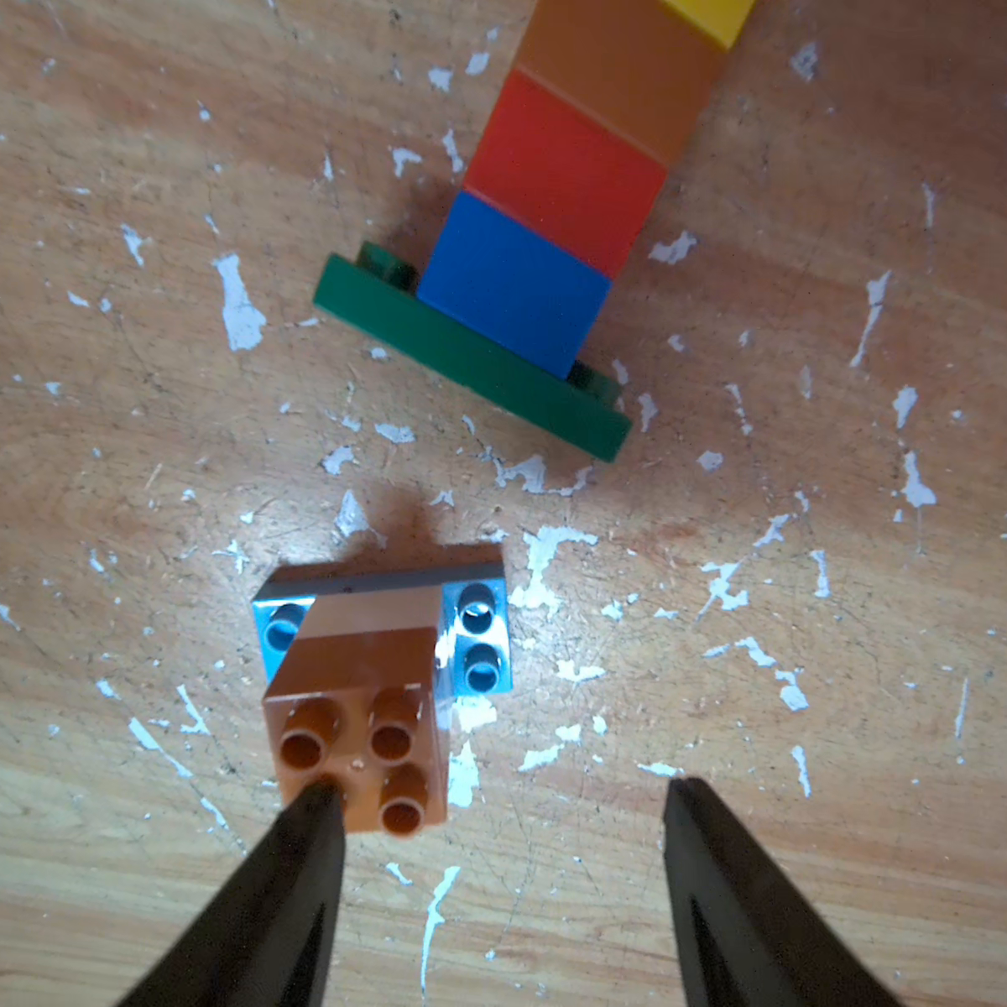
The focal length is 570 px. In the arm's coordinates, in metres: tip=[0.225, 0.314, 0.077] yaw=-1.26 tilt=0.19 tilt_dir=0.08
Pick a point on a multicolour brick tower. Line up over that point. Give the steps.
Multicolour brick tower: at (618, 65)
Where the gripper would land: (498, 636)
Offset right in the image ≈ 0.019 m
Offset up in the image ≈ 0.112 m
Image right, in the arm's axes = (cos(yaw), sin(yaw)) = (cos(-1.26), sin(-1.26)) = (0.306, -0.952)
Image up, in the arm's axes = (-sin(yaw), cos(yaw)) = (0.952, 0.306)
Move = offset right · image right + offset up · image up = 0.019 · (0.306, -0.952) + 0.112 · (0.952, 0.306) = (0.112, 0.016) m
Goal = tip + move = (0.225, 0.314) + (0.112, 0.016) = (0.337, 0.330) m
Length of the move = √(0.112² + 0.016²) = 0.113 m
Already lined up (within 0.02 m)? 0.113 ≥ 0.02, so no
